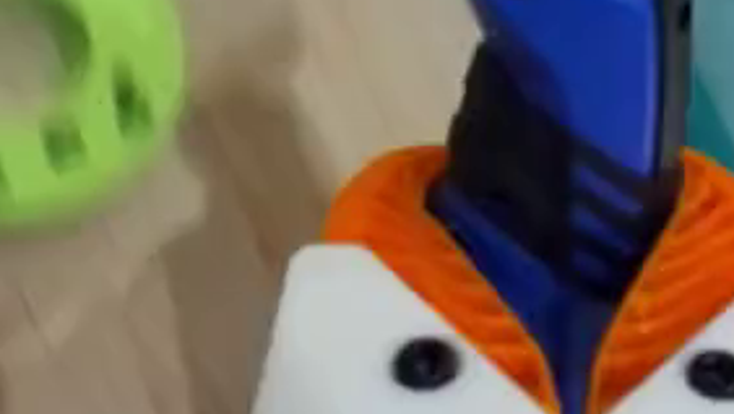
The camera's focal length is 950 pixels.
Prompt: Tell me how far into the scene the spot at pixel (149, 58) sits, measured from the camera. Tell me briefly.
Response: 261 mm or so.

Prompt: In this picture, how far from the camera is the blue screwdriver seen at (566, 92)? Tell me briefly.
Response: 163 mm.

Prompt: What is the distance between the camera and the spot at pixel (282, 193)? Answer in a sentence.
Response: The camera is 304 mm from the spot at pixel (282, 193).

